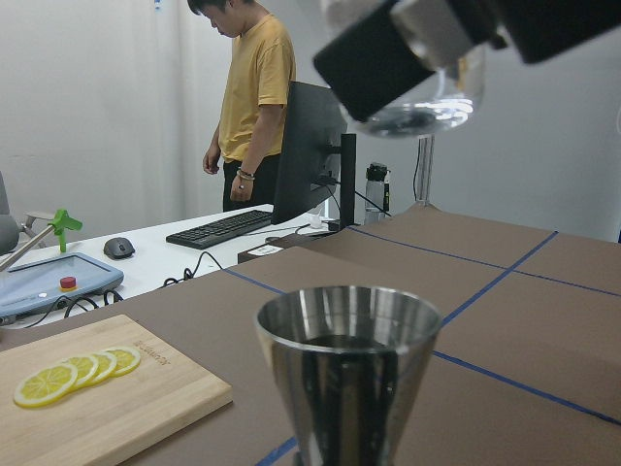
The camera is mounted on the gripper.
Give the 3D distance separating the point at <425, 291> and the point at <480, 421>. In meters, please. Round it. Around 0.34 meters.
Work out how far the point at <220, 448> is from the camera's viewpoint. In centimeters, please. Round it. Somewhere near 41 centimeters.
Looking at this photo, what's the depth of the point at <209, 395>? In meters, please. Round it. Around 0.45 meters.
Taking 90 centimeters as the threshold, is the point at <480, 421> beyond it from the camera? No
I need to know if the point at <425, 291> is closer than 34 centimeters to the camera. No
